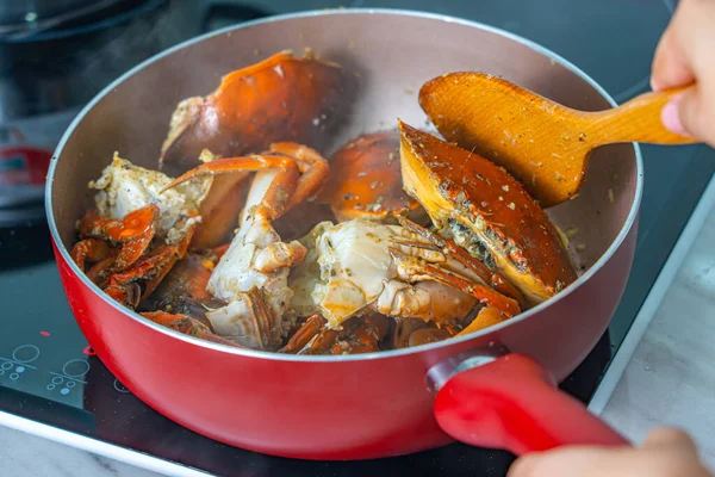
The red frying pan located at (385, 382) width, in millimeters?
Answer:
About 245 mm, judging by the image.
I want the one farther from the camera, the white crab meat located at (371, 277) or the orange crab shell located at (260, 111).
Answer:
The more distant is the orange crab shell.
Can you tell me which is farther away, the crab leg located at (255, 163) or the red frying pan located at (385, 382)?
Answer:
The crab leg sits farther back.
